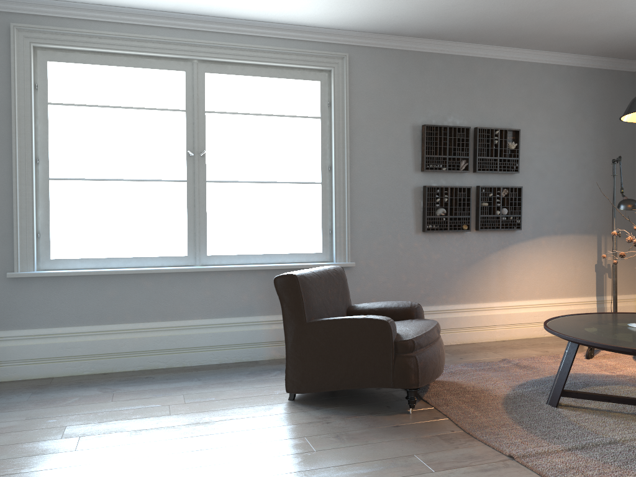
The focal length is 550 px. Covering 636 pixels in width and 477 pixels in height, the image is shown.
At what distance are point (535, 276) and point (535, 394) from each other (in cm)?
211

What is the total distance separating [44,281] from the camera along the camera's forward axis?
405 centimetres

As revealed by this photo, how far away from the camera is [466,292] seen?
201 inches

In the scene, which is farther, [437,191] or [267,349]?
[437,191]

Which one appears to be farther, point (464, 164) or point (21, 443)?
point (464, 164)

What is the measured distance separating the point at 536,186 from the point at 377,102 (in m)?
1.81

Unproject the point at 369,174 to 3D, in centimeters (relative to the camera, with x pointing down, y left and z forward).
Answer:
(-52, -45, 481)

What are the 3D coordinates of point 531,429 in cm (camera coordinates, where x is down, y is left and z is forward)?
(101, -111, 287)

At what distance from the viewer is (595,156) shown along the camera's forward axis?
5.53 m

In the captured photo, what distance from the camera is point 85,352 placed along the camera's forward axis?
4.09 m

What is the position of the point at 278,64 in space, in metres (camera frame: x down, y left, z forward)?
(-1.41, 0.33, 4.57)

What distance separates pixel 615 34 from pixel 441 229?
7.43 ft

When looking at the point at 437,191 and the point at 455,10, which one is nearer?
the point at 455,10

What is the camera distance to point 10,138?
156 inches

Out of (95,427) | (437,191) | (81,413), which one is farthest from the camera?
(437,191)

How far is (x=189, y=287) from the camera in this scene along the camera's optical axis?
14.3ft

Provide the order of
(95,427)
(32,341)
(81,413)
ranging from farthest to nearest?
(32,341)
(81,413)
(95,427)

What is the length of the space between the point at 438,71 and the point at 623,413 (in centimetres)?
320

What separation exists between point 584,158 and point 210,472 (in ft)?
15.6

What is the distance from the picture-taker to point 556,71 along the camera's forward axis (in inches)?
212

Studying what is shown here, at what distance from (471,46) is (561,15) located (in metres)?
0.85

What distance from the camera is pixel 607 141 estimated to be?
558 cm

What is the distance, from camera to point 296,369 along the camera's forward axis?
11.0ft
